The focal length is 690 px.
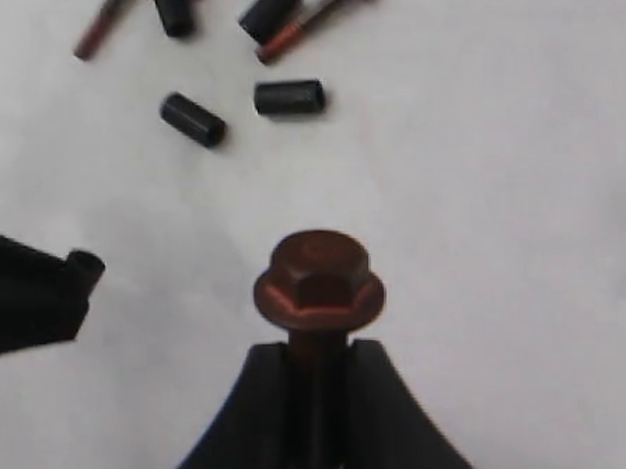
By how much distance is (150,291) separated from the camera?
14.91 inches

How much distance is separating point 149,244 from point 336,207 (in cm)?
10.8

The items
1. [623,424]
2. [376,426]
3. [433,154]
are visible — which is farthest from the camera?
[433,154]

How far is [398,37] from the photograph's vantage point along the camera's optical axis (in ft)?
1.153

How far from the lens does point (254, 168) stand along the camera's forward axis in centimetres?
36.8

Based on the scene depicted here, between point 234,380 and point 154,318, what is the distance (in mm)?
56

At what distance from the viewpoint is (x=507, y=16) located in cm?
33.5

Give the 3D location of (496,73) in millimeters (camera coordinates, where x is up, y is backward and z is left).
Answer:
(78, -334, -89)

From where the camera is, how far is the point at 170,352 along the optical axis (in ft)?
1.216

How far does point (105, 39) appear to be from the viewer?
407 mm

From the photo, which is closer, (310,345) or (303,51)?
(310,345)

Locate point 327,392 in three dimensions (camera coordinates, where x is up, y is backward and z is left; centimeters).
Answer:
(-2.3, -10.3, -0.2)

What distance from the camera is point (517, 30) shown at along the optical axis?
333mm

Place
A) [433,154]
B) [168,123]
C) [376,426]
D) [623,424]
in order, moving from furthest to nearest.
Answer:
1. [168,123]
2. [433,154]
3. [623,424]
4. [376,426]

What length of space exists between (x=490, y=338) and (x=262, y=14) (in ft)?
0.653

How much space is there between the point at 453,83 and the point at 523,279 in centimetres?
10.1

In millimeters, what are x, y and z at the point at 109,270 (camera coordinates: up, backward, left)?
(-20, -387, 112)

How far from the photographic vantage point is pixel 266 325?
35.6cm

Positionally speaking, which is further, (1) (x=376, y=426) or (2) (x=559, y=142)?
(2) (x=559, y=142)

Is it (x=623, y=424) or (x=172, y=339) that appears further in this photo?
(x=172, y=339)

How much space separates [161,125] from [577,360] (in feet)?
0.804

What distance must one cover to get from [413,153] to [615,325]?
11.9 cm

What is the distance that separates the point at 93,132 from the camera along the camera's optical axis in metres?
0.402
